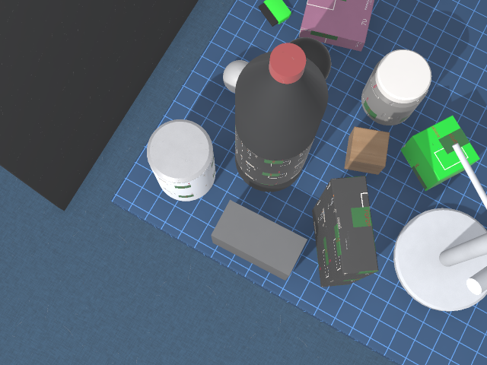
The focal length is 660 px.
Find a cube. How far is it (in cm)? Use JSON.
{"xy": [367, 150], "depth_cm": 80.7}
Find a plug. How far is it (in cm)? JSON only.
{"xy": [275, 11], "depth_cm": 88.6}
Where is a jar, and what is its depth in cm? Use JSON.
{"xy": [396, 87], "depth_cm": 77.2}
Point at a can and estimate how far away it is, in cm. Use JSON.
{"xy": [182, 159], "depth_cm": 73.4}
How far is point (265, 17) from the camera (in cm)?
89.0
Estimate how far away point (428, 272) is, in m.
0.804
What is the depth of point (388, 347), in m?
0.797
